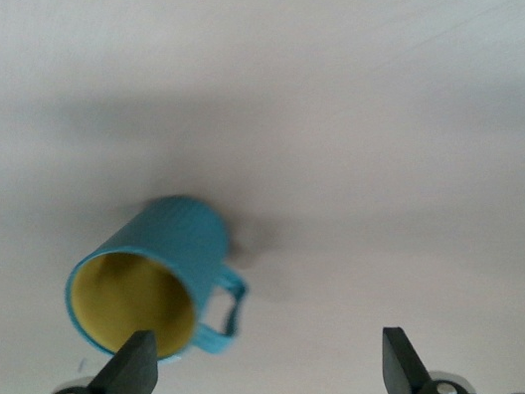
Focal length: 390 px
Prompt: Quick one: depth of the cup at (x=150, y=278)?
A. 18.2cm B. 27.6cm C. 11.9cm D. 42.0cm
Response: B. 27.6cm

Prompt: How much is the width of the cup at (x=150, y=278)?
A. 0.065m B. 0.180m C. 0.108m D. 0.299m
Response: C. 0.108m

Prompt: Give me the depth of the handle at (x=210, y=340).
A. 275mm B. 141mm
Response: A. 275mm

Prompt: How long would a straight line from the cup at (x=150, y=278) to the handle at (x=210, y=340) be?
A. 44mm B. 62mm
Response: B. 62mm

